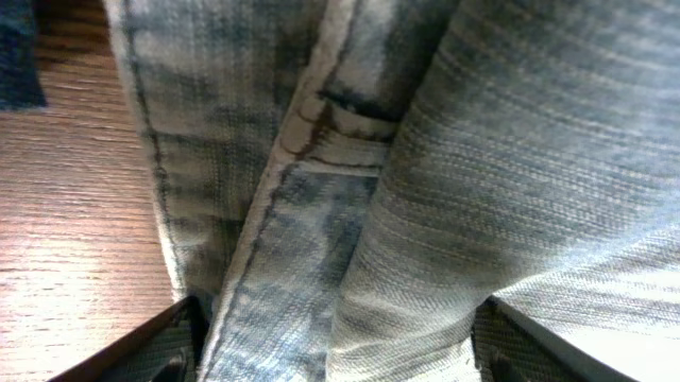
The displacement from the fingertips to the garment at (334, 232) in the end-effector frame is 0.0cm left, 3.5cm up and 1.3cm back.
